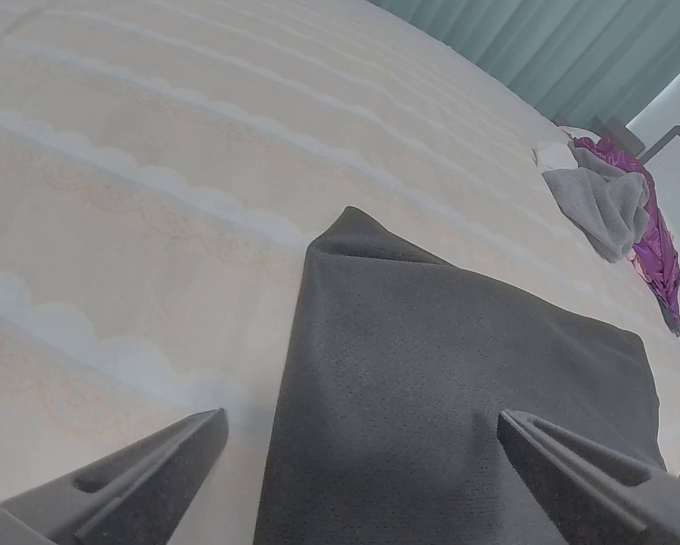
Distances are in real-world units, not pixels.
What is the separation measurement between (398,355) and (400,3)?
1570 millimetres

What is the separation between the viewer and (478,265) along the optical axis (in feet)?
0.60

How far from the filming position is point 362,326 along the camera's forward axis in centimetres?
11.7

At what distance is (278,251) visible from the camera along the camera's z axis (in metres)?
0.13

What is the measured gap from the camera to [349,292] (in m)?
0.13

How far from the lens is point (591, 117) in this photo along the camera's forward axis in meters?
1.22

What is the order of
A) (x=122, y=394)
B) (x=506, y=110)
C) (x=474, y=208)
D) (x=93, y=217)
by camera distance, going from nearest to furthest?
(x=122, y=394) → (x=93, y=217) → (x=474, y=208) → (x=506, y=110)

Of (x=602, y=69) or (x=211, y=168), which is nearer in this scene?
(x=211, y=168)

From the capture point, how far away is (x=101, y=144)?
0.396ft

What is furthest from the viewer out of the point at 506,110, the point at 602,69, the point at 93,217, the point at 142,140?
the point at 602,69

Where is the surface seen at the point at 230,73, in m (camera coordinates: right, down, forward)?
(-0.085, -0.149, 0.195)

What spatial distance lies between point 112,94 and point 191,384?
0.18 metres

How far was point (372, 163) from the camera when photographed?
19.7 centimetres

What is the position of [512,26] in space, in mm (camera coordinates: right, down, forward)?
(770, -1144, 991)

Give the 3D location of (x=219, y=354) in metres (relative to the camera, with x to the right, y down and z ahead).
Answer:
(-0.042, 0.028, 0.098)

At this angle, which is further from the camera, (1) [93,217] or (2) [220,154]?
(2) [220,154]

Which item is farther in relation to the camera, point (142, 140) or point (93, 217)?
point (142, 140)

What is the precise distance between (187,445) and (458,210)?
0.700 feet

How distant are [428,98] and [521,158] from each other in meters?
0.17

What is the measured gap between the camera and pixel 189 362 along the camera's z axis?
0.09 meters

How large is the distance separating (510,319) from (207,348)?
14.7cm

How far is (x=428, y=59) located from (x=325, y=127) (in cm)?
51.7

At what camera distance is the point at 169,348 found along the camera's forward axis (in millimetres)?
92
